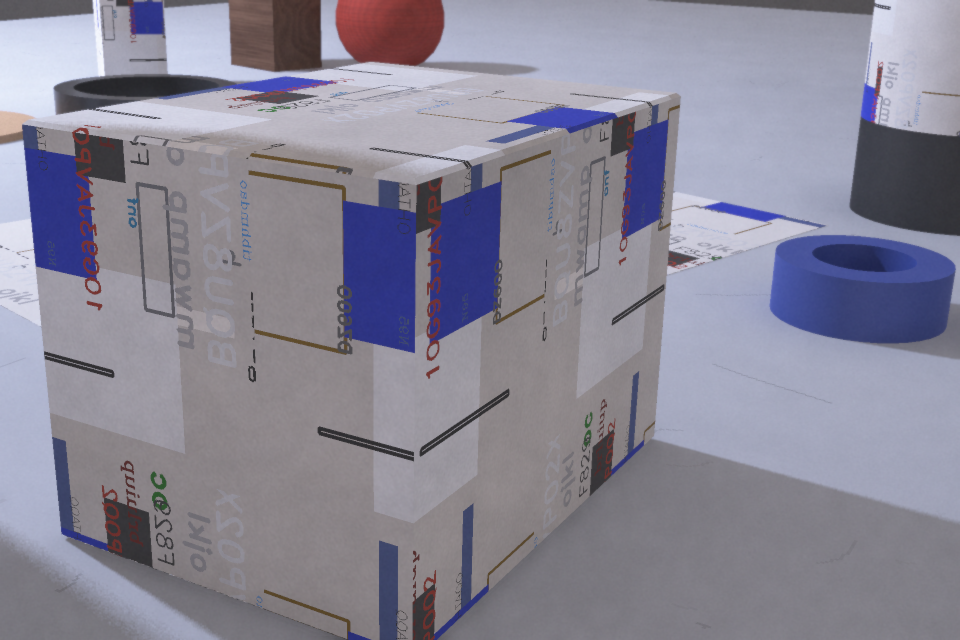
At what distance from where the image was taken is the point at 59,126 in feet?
0.70

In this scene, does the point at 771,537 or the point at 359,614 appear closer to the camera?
the point at 359,614

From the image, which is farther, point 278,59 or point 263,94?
point 278,59

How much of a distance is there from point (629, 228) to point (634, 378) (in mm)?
38

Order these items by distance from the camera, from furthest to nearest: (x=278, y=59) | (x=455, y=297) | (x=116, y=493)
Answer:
1. (x=278, y=59)
2. (x=116, y=493)
3. (x=455, y=297)

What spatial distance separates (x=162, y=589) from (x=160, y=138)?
0.275ft

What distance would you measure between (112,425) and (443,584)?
6.9 centimetres

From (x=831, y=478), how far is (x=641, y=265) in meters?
0.07

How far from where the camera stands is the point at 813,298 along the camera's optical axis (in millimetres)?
370

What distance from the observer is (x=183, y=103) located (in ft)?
0.78

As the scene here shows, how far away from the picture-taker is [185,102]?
239 mm

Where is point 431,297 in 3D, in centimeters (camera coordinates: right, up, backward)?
(-0.7, 0.3, -18.8)

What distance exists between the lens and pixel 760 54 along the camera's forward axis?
1.09 m

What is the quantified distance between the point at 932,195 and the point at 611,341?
0.925 feet

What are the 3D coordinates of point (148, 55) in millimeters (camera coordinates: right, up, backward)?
(-202, 161, -740)

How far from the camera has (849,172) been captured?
0.60 metres

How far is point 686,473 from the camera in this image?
0.28 meters

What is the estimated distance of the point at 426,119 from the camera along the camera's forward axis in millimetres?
227

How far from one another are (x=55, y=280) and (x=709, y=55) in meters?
0.92

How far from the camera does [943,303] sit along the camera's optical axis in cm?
37.0

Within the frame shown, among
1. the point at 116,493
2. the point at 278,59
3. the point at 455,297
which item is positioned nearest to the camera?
the point at 455,297

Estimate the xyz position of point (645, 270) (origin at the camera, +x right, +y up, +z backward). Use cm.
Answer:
(3.7, 1.1, -26.9)
